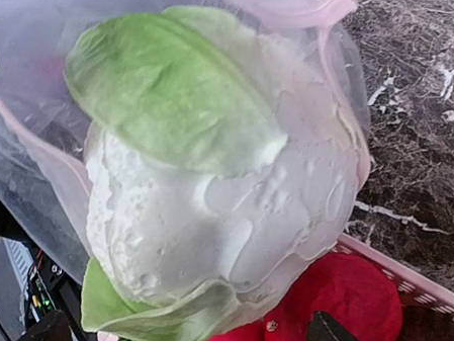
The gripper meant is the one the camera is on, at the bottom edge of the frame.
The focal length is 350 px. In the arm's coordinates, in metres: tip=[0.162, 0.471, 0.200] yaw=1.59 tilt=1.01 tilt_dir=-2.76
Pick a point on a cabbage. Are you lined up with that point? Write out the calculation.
Cabbage: pixel (220, 155)
Going straight down, the gripper lands at: (210, 330)
Offset right in the image ≈ 0.020 m
Offset up in the image ≈ 0.046 m
Image right, in the arm's axes = (cos(yaw), sin(yaw)) = (cos(1.59), sin(1.59)) = (-0.019, 1.000)
Image up, in the arm's axes = (-sin(yaw), cos(yaw)) = (-1.000, -0.019)
Move = offset right * image right + offset up * image up = 0.020 * (-0.019, 1.000) + 0.046 * (-1.000, -0.019) = (-0.046, 0.019) m
Target = tip + move = (0.162, 0.471) + (-0.046, 0.019) = (0.116, 0.490) m
Length of the move = sqrt((-0.046)^2 + 0.019^2) = 0.050 m
Lined up (within 0.02 m)? 0.050 >= 0.02, so no
